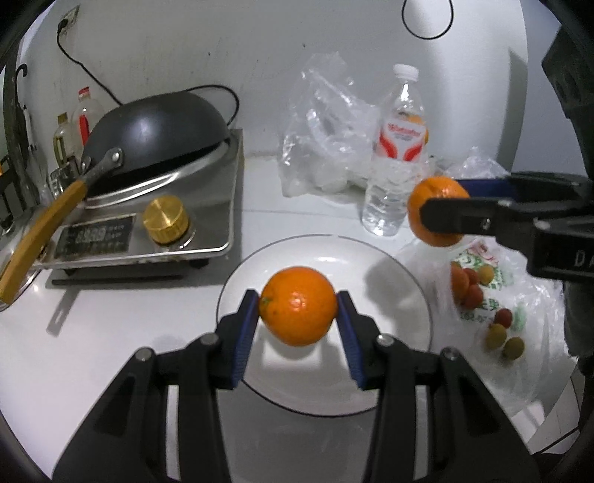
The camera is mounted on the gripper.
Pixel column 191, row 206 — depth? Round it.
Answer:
20 cm
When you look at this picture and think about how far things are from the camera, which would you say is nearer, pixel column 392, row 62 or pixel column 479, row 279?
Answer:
Pixel column 479, row 279
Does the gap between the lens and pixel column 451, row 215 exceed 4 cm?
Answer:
Yes
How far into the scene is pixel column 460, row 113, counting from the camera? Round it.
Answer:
52 cm
